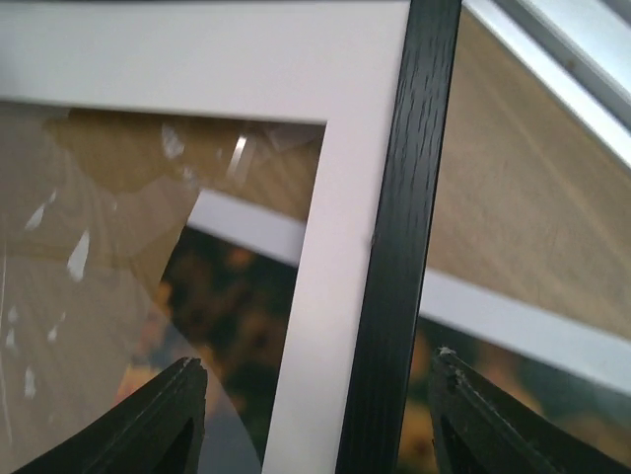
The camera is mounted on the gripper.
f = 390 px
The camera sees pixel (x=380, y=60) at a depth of 15.1 centimetres.
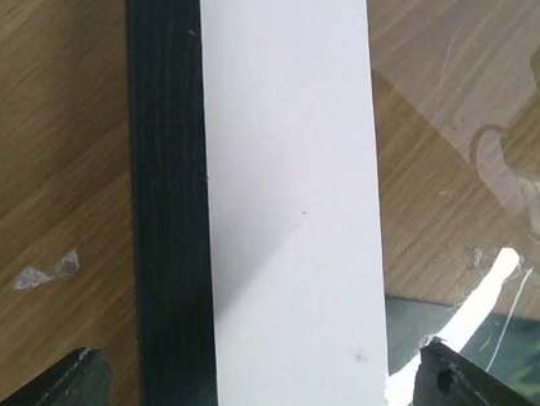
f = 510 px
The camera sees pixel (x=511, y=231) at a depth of 17.8 centimetres.
